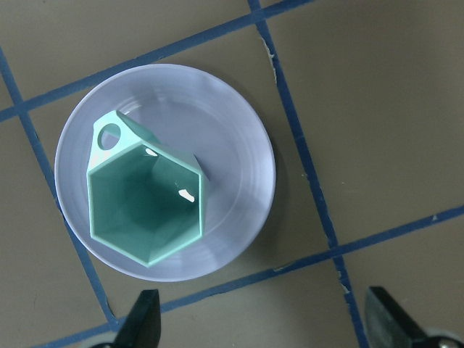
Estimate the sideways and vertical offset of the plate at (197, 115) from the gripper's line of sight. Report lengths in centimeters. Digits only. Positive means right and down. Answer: [-4.8, -9.5]
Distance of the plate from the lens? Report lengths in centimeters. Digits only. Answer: 31.8
